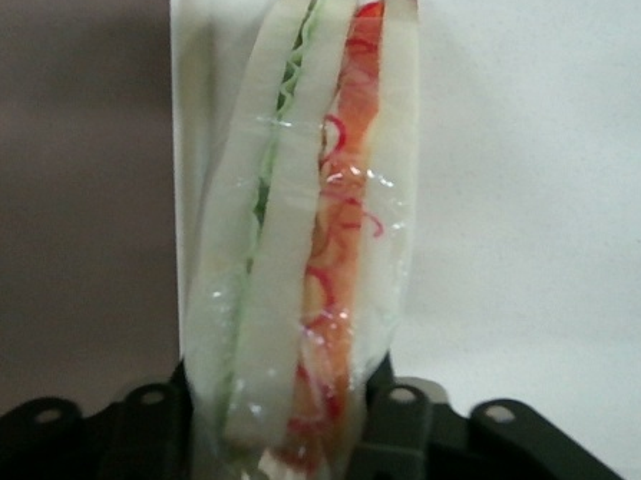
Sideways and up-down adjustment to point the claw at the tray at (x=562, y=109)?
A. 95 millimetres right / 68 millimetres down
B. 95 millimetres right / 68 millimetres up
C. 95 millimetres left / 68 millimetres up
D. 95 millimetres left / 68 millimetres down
B.
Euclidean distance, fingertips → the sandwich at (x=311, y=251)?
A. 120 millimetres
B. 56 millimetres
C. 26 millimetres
B.
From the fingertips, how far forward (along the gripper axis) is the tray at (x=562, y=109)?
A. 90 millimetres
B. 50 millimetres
B.
